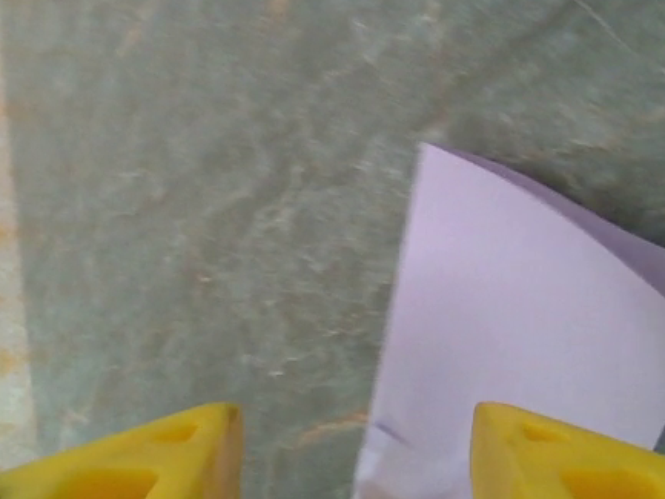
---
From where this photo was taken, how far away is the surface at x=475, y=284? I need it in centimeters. 16.9
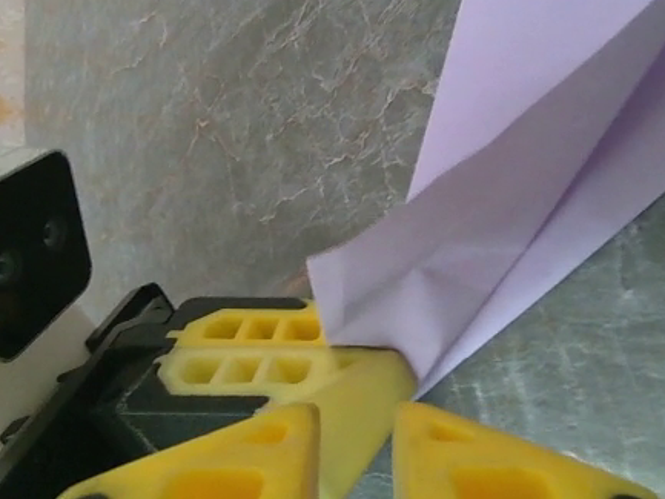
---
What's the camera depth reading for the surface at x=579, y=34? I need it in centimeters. 12.3
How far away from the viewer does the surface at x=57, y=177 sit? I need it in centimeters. 16.1
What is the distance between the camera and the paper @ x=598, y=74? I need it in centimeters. 12.0
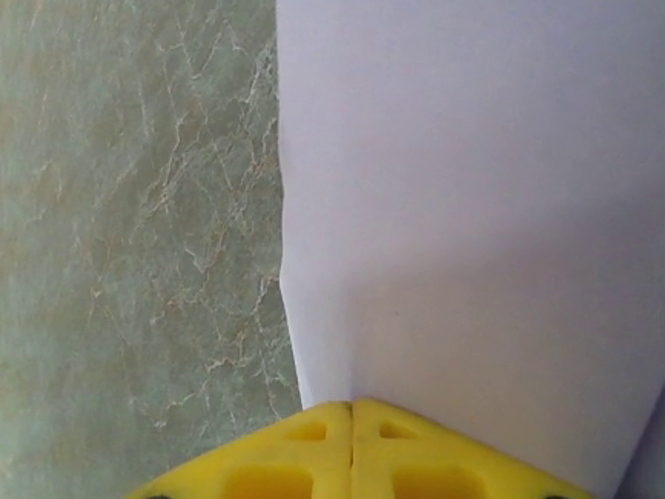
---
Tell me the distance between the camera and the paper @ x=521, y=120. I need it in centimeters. 7.5
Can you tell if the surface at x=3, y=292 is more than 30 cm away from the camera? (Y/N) Y
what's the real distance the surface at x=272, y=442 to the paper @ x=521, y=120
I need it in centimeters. 5.2
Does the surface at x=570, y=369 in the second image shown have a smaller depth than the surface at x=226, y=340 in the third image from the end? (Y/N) Y
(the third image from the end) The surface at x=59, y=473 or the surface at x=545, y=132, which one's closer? surface at x=59, y=473
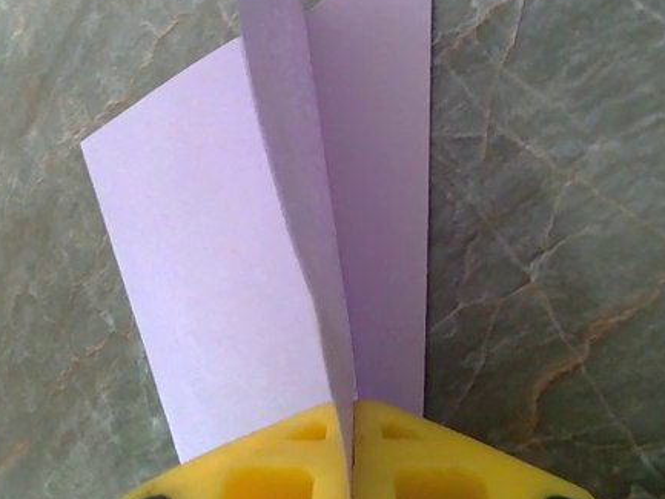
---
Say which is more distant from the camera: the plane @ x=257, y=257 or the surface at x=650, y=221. plane @ x=257, y=257
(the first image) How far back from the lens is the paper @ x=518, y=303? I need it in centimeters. 15.8
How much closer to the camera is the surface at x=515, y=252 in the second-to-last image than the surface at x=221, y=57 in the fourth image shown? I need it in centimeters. 5.1
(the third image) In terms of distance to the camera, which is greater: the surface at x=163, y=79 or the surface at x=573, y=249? surface at x=163, y=79
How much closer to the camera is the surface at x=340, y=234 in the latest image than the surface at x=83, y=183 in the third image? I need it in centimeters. 13.7
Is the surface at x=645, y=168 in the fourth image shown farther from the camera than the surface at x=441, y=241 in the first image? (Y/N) N
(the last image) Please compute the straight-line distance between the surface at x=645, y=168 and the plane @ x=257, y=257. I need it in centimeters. 7.1
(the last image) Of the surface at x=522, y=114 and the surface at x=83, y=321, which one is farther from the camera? surface at x=83, y=321
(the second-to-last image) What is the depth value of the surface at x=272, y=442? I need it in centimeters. 7.9
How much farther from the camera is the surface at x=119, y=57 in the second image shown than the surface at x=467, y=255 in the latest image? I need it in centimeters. 27.9
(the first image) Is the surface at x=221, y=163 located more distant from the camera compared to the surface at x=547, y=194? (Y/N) Y
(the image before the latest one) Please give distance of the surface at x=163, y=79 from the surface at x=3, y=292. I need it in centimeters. 31.9
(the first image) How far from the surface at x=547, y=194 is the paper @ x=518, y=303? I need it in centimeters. 3.0
